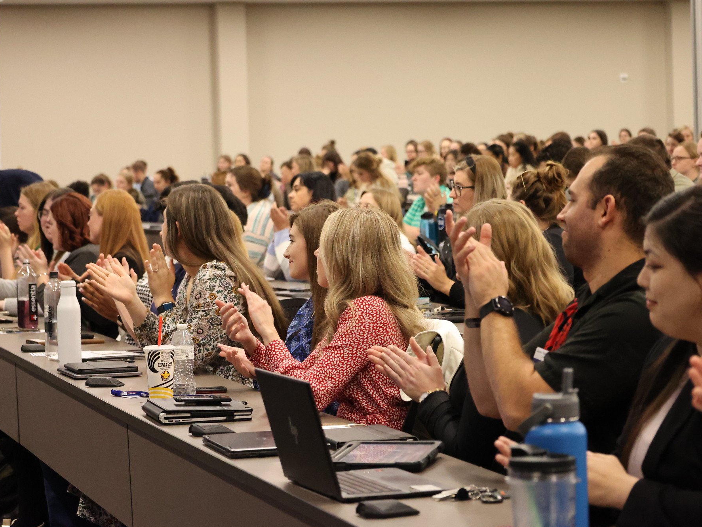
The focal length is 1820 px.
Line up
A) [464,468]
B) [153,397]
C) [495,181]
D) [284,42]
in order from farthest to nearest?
1. [284,42]
2. [495,181]
3. [153,397]
4. [464,468]

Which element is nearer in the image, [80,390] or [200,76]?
[80,390]

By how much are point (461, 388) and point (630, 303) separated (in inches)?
35.5

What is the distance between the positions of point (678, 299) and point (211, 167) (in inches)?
1054

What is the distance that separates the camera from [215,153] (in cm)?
2919

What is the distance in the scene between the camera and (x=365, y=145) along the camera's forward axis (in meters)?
30.1

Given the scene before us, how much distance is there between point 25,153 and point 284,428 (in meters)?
26.0

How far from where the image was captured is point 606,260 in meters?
3.53

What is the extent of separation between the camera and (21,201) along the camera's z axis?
32.5ft

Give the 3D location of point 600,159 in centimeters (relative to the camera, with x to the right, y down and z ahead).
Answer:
(50, -21, 364)

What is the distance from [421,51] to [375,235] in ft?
82.7

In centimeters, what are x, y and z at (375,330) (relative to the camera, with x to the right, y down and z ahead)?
(6, 17, 469)

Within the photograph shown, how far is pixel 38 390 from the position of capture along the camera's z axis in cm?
588

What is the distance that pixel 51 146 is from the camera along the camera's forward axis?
2873 centimetres

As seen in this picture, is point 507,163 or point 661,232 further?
point 507,163

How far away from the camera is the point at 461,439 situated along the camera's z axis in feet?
12.6

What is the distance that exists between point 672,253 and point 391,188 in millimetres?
12474

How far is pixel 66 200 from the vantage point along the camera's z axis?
849cm

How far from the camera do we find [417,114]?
30273mm

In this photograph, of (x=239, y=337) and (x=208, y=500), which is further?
(x=239, y=337)

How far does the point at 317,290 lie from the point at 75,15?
76.5 ft

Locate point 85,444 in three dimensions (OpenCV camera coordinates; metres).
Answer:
(-0.75, 0.51, 5.11)

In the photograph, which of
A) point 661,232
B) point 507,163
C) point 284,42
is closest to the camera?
point 661,232
